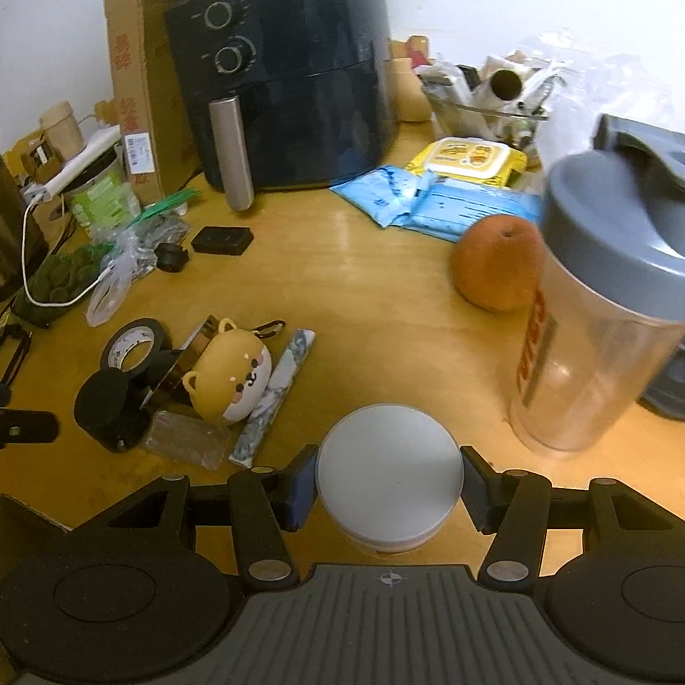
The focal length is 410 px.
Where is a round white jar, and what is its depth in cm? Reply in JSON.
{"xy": [389, 468], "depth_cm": 12.7}
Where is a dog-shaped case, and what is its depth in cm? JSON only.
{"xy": [230, 371], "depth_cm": 25.4}
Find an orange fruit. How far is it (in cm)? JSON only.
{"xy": [495, 263], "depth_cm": 28.8}
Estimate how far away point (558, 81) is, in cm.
37.6
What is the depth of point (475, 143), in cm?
42.0
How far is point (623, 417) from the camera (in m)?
0.262
